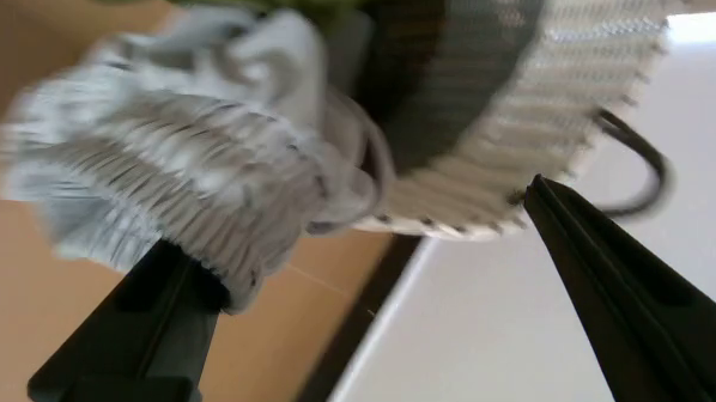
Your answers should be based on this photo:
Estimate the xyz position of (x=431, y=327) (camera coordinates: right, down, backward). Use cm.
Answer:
(15.6, 26.6, -80.7)

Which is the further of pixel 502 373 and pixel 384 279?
pixel 384 279

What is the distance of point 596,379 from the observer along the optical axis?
59.6cm

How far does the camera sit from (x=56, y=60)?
0.461 metres

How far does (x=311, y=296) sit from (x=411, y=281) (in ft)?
0.752

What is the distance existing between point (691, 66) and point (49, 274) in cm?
111.1

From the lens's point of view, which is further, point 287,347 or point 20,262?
point 287,347

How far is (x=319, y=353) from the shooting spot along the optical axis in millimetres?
859

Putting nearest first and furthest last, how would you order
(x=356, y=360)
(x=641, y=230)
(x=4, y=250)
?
(x=4, y=250)
(x=641, y=230)
(x=356, y=360)

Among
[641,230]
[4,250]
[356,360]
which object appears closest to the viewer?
[4,250]

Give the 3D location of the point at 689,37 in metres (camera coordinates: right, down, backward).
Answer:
(0.642, -0.317, -0.736)

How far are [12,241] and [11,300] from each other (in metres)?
0.081

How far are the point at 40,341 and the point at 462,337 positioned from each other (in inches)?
27.05

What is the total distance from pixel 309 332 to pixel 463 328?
327mm

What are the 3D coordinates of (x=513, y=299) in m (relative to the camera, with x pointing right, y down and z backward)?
(0.297, 0.189, -0.729)

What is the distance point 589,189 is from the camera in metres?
0.707

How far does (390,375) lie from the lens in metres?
0.822

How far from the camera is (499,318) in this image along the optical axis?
728mm

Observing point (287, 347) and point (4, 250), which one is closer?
point (4, 250)

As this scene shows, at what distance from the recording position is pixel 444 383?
2.427 ft

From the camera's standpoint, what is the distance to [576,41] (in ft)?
1.544

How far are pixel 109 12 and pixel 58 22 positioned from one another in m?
0.057

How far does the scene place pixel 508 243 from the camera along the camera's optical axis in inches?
30.54
